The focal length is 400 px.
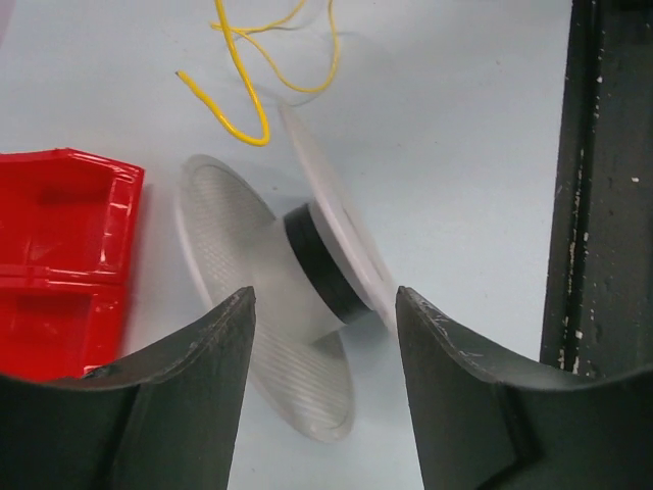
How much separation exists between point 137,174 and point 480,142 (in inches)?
13.11

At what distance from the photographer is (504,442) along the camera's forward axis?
0.060 meters

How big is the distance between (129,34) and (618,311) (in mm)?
593

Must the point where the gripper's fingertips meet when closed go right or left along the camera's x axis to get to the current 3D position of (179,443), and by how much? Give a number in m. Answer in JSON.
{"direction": "left", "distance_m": 0.027}

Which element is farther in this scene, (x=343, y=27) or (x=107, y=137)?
(x=107, y=137)

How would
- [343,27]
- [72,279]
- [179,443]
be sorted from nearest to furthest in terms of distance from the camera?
[179,443] < [72,279] < [343,27]

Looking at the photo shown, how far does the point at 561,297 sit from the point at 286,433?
25.4 cm

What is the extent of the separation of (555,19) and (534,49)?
33 millimetres

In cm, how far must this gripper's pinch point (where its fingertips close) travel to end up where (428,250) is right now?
21.3

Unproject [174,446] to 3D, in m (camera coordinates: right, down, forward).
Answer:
(-0.029, 0.037, 0.075)

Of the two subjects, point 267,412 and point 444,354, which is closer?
point 444,354

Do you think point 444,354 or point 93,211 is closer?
point 444,354

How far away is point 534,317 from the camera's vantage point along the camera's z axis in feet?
1.028

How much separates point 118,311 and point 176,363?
351 millimetres

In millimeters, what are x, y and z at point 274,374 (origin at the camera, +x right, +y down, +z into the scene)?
(-29, 65, 206)

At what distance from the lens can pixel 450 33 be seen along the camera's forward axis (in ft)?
1.237

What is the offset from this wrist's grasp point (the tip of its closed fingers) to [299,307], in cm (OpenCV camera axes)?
(-1.6, 1.7, 8.4)

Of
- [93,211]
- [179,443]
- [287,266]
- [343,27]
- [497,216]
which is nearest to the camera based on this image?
[179,443]

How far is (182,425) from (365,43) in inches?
15.98

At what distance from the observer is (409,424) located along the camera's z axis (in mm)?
320

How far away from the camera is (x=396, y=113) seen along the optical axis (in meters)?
0.376

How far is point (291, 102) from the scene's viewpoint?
407 millimetres

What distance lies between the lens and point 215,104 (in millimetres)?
430

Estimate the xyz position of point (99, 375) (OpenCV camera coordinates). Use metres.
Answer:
(-0.043, 0.024, 0.073)

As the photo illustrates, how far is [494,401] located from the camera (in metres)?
0.063

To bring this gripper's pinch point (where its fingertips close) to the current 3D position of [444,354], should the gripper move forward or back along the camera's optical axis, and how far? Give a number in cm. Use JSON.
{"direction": "back", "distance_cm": 6.0}

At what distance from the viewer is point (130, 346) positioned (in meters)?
0.402
